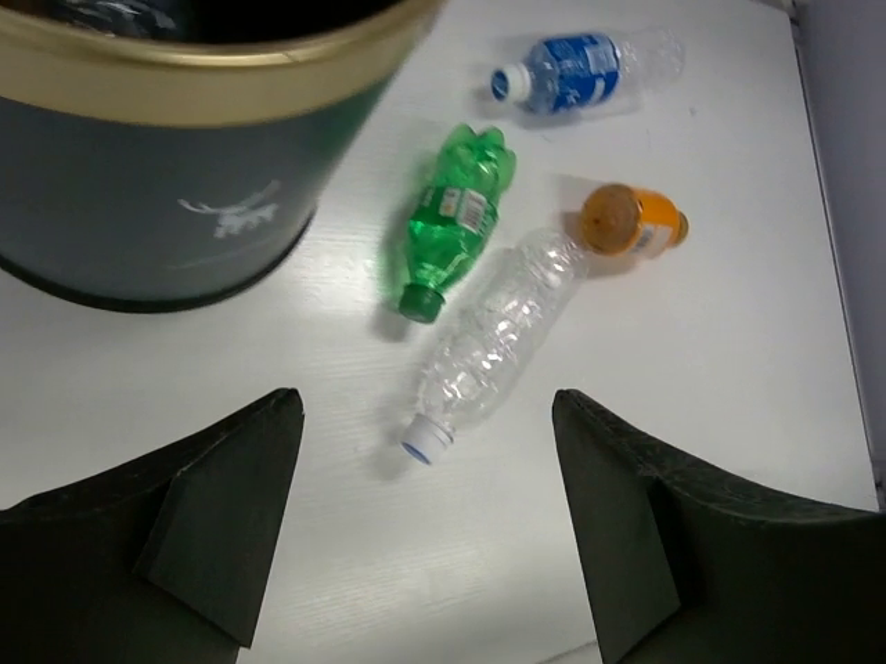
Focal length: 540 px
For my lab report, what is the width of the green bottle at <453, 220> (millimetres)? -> I'd say 55 millimetres.
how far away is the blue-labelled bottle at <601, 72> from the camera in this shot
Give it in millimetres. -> 472 millimetres.
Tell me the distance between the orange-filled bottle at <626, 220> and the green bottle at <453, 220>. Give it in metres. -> Close to 0.164 metres.
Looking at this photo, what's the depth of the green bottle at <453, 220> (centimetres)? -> Approximately 38.5 centimetres.
